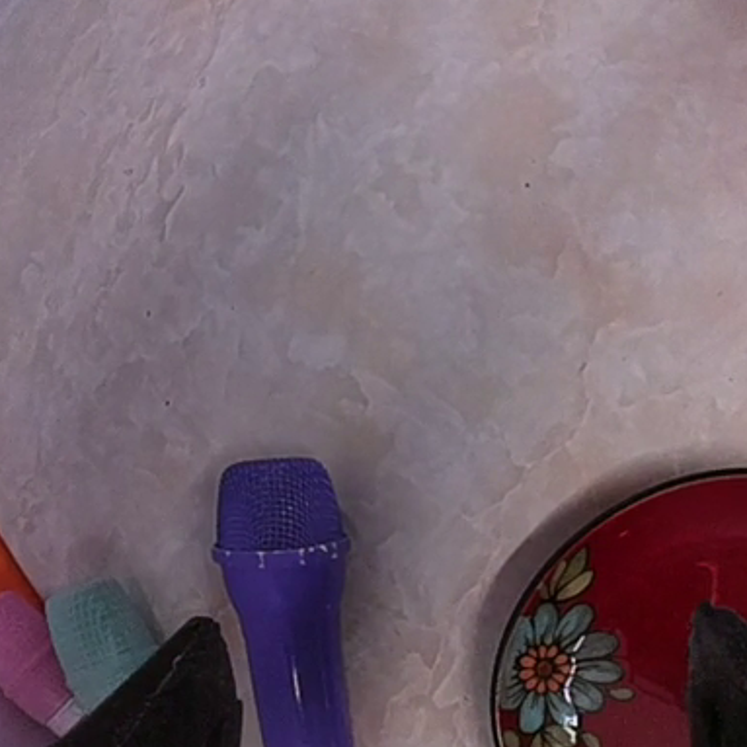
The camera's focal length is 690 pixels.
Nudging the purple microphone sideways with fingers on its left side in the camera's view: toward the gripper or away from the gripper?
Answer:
toward the gripper
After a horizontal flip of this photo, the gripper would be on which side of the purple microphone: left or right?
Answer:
left
